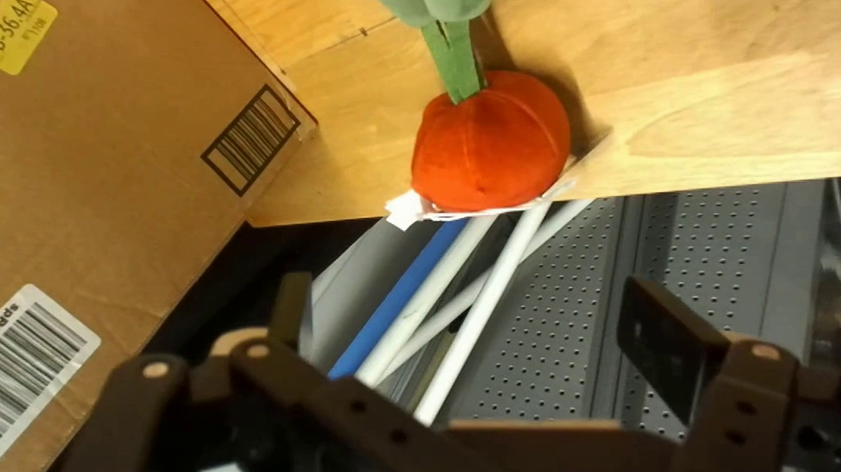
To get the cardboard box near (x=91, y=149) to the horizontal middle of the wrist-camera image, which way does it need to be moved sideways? right
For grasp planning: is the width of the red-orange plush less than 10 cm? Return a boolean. true
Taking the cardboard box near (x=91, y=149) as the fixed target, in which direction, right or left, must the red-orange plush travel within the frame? left
